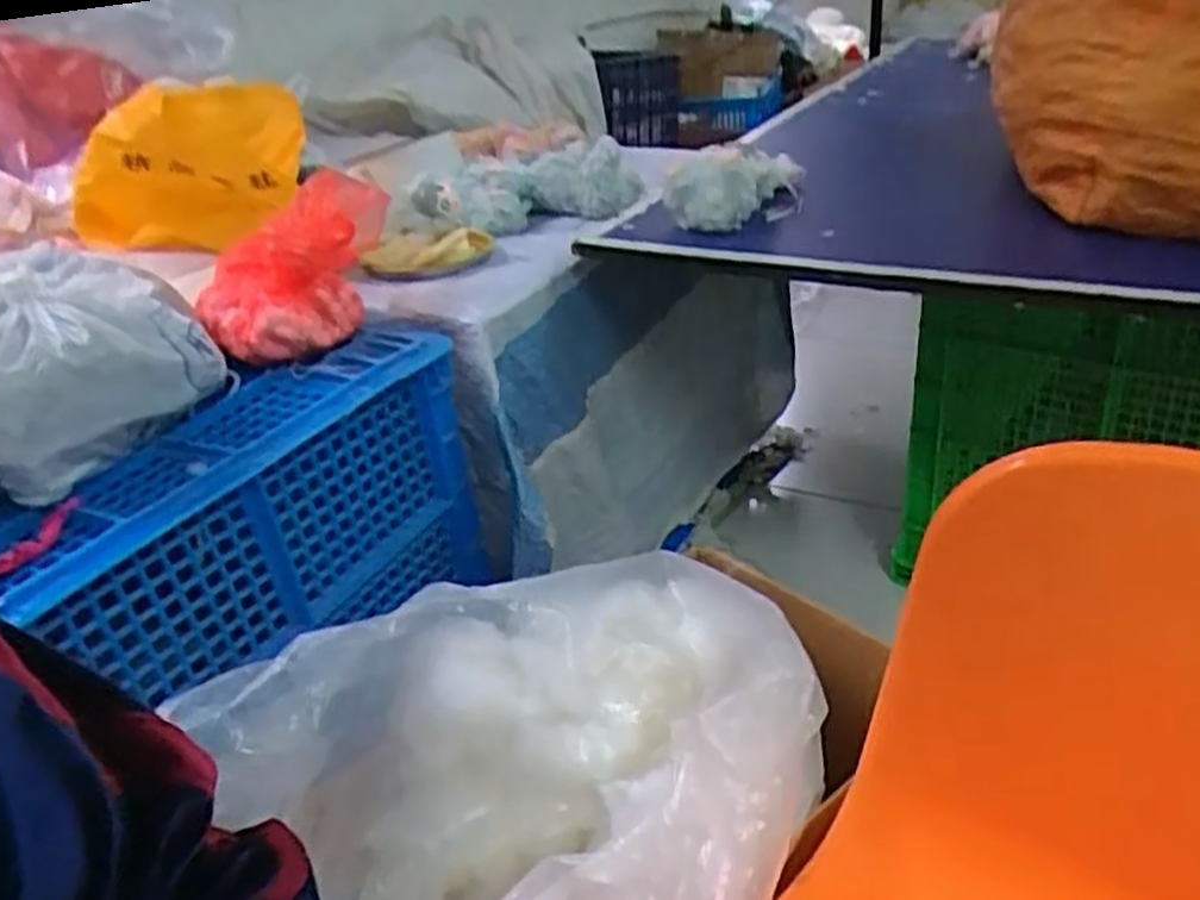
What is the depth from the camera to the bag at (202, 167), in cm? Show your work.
Edge pixels: (75, 167), (299, 167)
Real size across the line of sight ≈ 21.7 cm
Apparent size = 299 - 75 = 224 px
Focal length ≈ 930 px
Distance from the camera = focal length × real size / apparent size = 930 × 21.7 / 224 = 90.1 cm
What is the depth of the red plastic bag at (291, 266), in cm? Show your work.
Edge pixels: (216, 345), (387, 194)
Real size across the line of sight ≈ 19.4 cm
Apparent size = √((387 - 216)² + (345 - 194)²) = 228 px
Distance from the camera = focal length × real size / apparent size = 930 × 19.4 / 228 = 79.1 cm
